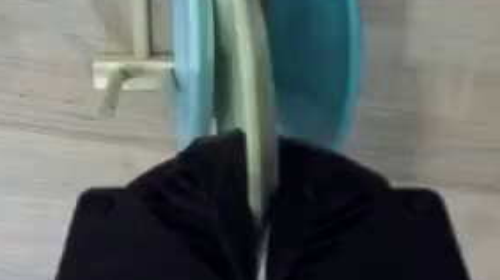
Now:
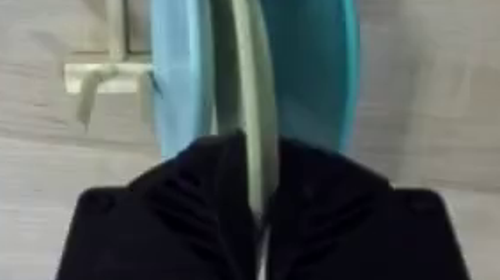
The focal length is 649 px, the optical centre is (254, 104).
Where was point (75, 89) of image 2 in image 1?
[101, 87]
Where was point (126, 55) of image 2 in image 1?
[149, 55]
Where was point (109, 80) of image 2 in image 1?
[133, 78]
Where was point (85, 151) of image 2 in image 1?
[111, 147]
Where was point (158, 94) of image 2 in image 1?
[179, 92]
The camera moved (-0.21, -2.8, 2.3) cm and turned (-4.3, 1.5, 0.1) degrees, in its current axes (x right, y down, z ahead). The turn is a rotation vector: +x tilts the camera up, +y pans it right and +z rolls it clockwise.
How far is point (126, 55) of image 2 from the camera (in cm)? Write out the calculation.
Same point in image 1: (149, 55)
Lens distortion: small
Without the rotation = (149, 55) rotated by (4.3, -1.5, -0.1) degrees = (130, 5)
Shift in y = 5 - 55 = -50 px
Pixels from centre = 5 - 104 = -99 px
Depth = (focal length * move down - pixels from centre * move ahead) / shift = (649 * (-2.8) - (-99) * 2.3) / (-50) = (-1817.2 - (-227.7)) / (-50) = -1589.5 / (-50) = 31.8 cm
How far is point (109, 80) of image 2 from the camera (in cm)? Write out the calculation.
Same point in image 1: (133, 78)
Lens distortion: small
Without the rotation = (133, 78) rotated by (4.3, -1.5, -0.1) degrees = (114, 29)
Shift in y = 29 - 80 = -51 px
Pixels from centre = 29 - 104 = -75 px
Depth = (focal length * move down - pixels from centre * move ahead) / shift = (649 * (-2.8) - (-75) * 2.3) / (-51) = (-1817.2 - (-172.5)) / (-51) = -1644.7 / (-51) = 32.2 cm
